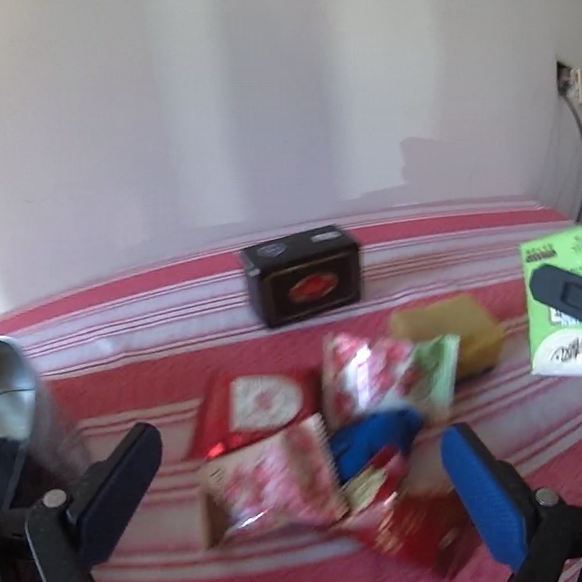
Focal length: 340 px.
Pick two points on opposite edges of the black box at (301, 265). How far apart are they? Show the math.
Physical size ~ 7.2 cm
Edges: (293, 234), (316, 316)
Size in the image = sqrt((316 - 293)**2 + (316 - 234)**2) = 85 px
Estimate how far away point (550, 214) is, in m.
0.460
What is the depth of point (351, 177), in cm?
43.7
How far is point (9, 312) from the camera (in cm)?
37.8
